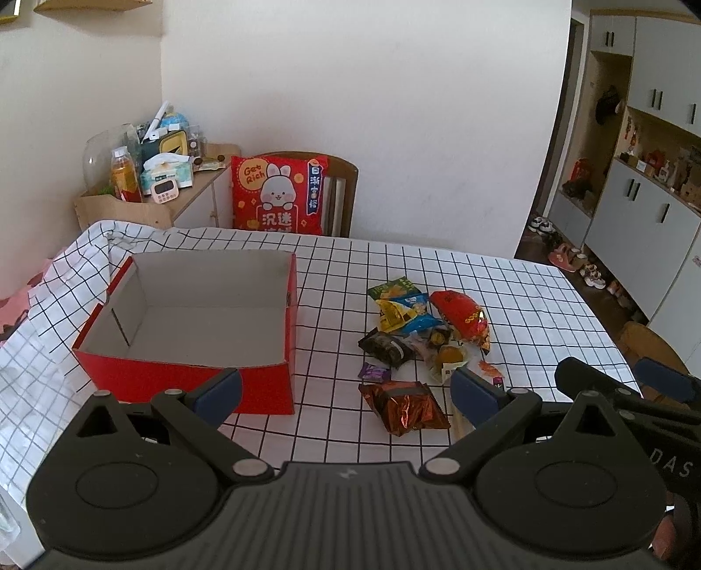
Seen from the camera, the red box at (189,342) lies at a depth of 45 cm.
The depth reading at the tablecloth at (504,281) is 64 cm.
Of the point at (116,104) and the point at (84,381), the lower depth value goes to the point at (84,381).
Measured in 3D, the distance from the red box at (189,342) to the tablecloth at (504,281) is 61 cm.
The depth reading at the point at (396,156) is 118 cm.
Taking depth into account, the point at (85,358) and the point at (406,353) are 43 cm apart.
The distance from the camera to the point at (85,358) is 29 cm.
